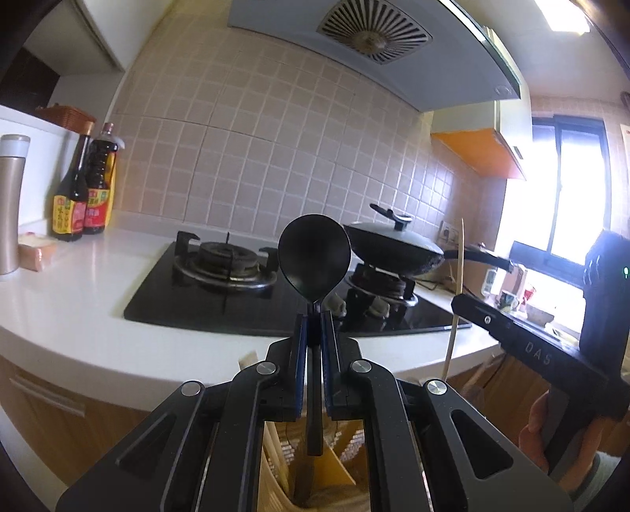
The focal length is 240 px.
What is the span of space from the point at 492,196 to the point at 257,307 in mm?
1439

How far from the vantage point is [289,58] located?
62.1 cm

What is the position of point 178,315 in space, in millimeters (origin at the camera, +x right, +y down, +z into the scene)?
(-171, 69, 263)

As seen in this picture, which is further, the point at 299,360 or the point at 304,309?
the point at 304,309

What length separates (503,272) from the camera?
3.386ft

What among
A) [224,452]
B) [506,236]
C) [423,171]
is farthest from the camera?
[506,236]

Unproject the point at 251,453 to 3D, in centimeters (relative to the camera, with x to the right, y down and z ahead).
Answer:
(-1.6, 4.8, 4.4)

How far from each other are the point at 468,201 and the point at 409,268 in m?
0.962

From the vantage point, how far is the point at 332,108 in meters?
0.740

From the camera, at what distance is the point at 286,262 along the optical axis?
124mm

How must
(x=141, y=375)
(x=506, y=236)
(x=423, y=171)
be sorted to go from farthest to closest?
(x=506, y=236), (x=423, y=171), (x=141, y=375)

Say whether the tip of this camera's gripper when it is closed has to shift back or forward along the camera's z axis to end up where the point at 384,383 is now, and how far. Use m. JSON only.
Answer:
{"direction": "back", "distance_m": 0.062}

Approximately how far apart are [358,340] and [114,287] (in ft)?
1.237

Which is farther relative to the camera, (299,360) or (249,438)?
(299,360)

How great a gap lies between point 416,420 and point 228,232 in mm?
751

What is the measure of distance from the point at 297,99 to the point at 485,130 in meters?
0.741

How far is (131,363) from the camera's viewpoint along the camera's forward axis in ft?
0.522

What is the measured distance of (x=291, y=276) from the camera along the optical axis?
0.124 metres

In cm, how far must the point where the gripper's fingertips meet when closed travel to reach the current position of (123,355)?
19.2

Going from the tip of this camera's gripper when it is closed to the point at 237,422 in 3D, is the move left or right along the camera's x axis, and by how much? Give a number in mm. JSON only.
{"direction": "left", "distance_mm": 21}

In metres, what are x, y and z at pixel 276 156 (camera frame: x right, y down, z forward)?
(-0.123, -0.334, 0.723)

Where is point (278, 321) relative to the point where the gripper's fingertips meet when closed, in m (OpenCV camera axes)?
(-0.051, 0.053, 0.205)

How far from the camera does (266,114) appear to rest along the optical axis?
66.6 centimetres

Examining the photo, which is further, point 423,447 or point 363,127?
point 363,127

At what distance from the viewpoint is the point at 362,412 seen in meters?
0.065

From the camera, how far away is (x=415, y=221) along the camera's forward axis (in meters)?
1.033

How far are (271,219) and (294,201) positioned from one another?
9.8 centimetres
